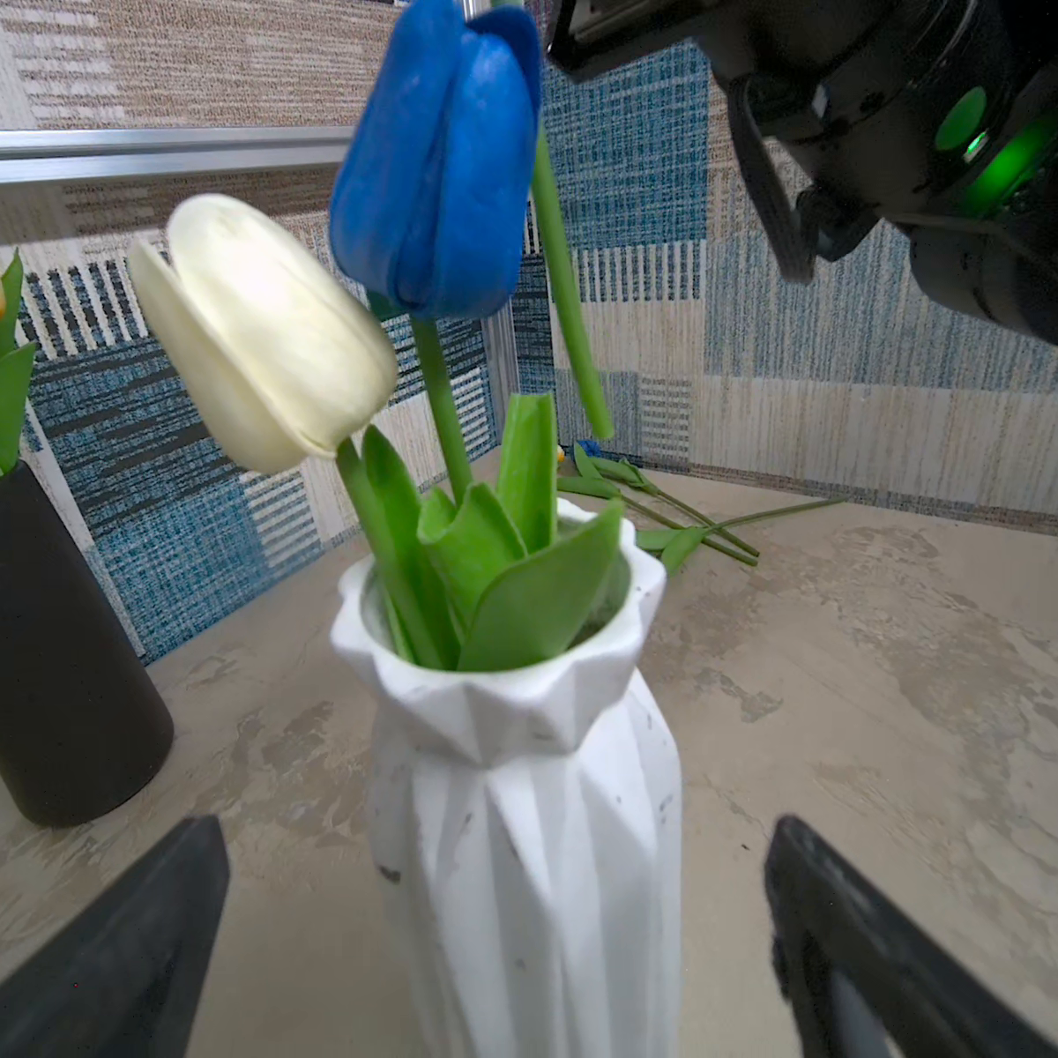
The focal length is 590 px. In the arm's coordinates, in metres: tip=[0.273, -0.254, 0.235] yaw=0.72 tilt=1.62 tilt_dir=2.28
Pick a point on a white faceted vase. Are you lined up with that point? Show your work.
White faceted vase: at (525, 769)
Where the gripper would land if lowered straight down: below the image
Offset right in the image: about 0.008 m
Offset up in the image: about 0.021 m
Image right, in the arm's axes = (cos(yaw), sin(yaw)) = (cos(0.72), sin(0.72)) = (0.752, 0.659)
Image up, in the arm's axes = (-sin(yaw), cos(yaw)) = (-0.659, 0.752)
Move = offset right * image right + offset up * image up = 0.008 * (0.752, 0.659) + 0.021 * (-0.659, 0.752) = (-0.008, 0.021) m
New position = tip + move = (0.273, -0.254) + (-0.008, 0.021) = (0.265, -0.233) m
Distance to move = sqrt((-0.008)^2 + 0.021^2) = 0.022 m
Lined up (within 0.02 m)? 0.022 >= 0.02, so no
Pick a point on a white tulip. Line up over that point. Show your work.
White tulip: at (278, 346)
Where the gripper would land if lowered straight down: below the image
Offset right in the image: about -0.020 m
Offset up in the image: about 0.030 m
Image right, in the arm's axes = (cos(yaw), sin(yaw)) = (cos(0.72), sin(0.72)) = (0.752, 0.659)
Image up, in the arm's axes = (-sin(yaw), cos(yaw)) = (-0.659, 0.752)
Move = offset right * image right + offset up * image up = -0.020 * (0.752, 0.659) + 0.030 * (-0.659, 0.752) = (-0.035, 0.009) m
New position = tip + move = (0.273, -0.254) + (-0.035, 0.009) = (0.238, -0.245) m
Distance to move = sqrt((-0.035)^2 + 0.009^2) = 0.036 m
Lined up before the move (within 0.02 m)? 0.036 >= 0.02, so no
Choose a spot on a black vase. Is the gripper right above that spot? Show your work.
Black vase: at (55, 685)
Where the gripper would land if lowered straight down: below the image
Offset right in the image: about -0.279 m
Offset up in the image: about 0.228 m
Image right, in the arm's axes = (cos(yaw), sin(yaw)) = (cos(0.72), sin(0.72)) = (0.752, 0.659)
Image up, in the arm's axes = (-sin(yaw), cos(yaw)) = (-0.659, 0.752)
Move = offset right * image right + offset up * image up = -0.279 * (0.752, 0.659) + 0.228 * (-0.659, 0.752) = (-0.360, -0.012) m
New position = tip + move = (0.273, -0.254) + (-0.360, -0.012) = (-0.087, -0.266) m
Distance to move = sqrt((-0.360)^2 + (-0.012)^2) = 0.360 m
Lined up (within 0.02 m)? 0.360 >= 0.02, so no
